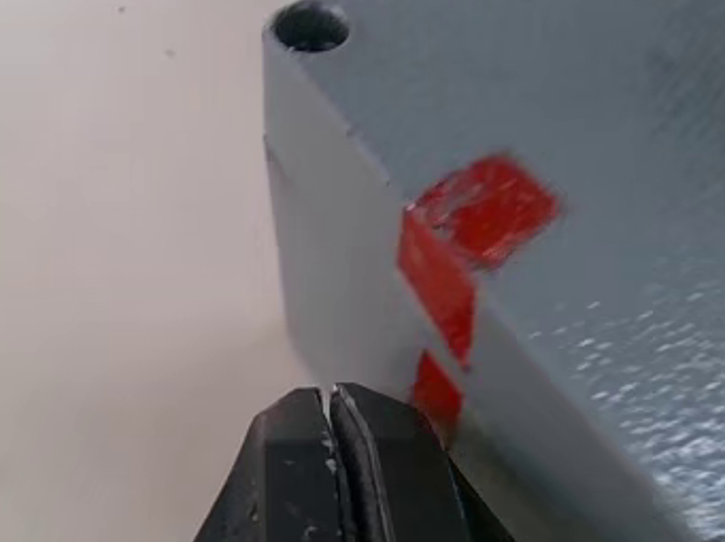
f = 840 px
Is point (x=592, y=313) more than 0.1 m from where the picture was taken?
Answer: No.
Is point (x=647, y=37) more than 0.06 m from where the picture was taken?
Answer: Yes.
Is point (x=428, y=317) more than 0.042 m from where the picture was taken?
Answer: Yes.
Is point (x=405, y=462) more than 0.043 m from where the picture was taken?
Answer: Yes.
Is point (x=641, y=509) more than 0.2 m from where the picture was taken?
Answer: No.
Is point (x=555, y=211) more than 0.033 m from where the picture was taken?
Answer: Yes.
